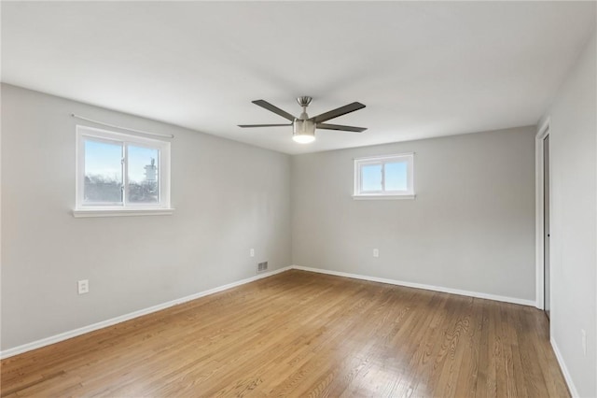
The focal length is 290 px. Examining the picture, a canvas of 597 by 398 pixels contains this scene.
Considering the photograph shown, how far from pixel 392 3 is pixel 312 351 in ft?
8.39

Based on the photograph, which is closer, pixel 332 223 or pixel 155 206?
pixel 155 206

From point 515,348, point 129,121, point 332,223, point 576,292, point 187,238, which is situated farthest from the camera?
point 332,223

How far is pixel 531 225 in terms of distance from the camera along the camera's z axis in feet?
12.0

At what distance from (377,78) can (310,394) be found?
236cm

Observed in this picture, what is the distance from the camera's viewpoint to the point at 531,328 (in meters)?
2.98

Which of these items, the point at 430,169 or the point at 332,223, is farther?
the point at 332,223

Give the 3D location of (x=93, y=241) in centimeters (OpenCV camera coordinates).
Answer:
(-207, 43, 295)

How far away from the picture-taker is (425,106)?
2975mm

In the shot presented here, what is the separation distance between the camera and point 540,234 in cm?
353

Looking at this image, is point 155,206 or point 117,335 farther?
point 155,206

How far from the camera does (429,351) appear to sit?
252 centimetres

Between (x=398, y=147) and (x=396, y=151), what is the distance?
8 centimetres

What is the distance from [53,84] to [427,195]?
4539 mm

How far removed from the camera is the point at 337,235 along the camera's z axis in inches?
207

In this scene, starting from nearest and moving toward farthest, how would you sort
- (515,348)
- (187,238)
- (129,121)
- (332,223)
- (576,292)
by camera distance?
(576,292) < (515,348) < (129,121) < (187,238) < (332,223)

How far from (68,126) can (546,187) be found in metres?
5.23

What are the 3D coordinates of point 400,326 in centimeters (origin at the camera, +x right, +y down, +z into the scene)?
(107, 133, 305)

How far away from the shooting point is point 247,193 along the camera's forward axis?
15.8ft

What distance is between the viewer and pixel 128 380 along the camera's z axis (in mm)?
2105

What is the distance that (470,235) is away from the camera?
4.06 metres

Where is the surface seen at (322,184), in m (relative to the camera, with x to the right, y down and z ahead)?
(0.44, -0.27, 5.41)

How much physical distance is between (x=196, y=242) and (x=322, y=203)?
2383 millimetres
